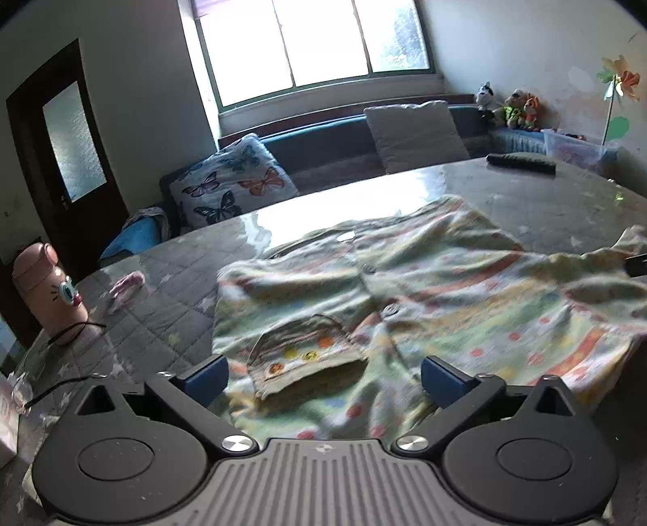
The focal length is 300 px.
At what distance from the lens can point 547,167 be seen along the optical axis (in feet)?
1.497

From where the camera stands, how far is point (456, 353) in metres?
0.190

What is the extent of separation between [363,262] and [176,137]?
6.167 feet

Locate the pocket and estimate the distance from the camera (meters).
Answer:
(307, 360), 0.221 meters

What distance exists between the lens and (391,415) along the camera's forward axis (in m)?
0.152

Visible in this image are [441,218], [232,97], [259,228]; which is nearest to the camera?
[441,218]

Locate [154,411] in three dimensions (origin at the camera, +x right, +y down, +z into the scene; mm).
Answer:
(-57, 42, 81)

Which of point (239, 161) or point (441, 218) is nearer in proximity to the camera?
point (441, 218)

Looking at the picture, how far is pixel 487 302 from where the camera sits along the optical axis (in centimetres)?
22.5

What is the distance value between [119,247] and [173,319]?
116.3cm

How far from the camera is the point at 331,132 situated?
1665 millimetres

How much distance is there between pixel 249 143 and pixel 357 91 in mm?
1282

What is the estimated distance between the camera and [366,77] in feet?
7.309

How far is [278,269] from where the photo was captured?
0.351 m

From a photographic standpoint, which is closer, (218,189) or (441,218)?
(441,218)

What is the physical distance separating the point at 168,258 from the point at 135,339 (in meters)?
0.216

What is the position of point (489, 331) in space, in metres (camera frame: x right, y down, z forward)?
(0.121, 0.035, 0.199)

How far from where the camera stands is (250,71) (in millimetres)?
2060
